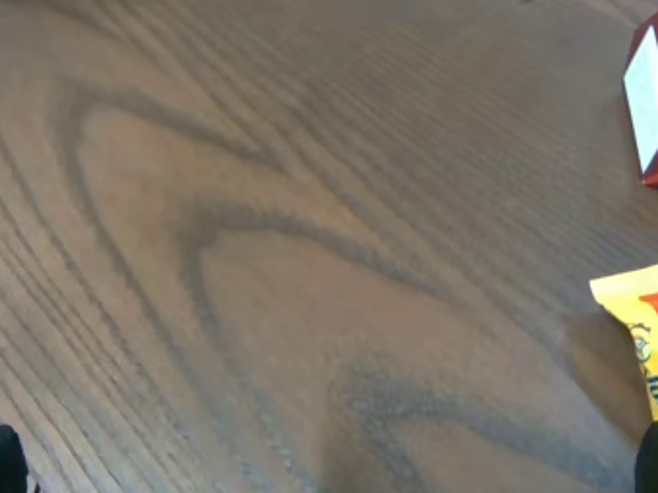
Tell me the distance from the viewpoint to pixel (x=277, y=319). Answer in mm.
221 mm

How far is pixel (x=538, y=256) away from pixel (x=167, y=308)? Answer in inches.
5.4 in

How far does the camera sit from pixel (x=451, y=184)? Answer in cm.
25.3 cm

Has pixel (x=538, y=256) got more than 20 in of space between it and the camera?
No

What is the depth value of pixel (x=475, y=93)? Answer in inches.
11.1 in

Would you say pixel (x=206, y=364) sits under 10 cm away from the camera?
No

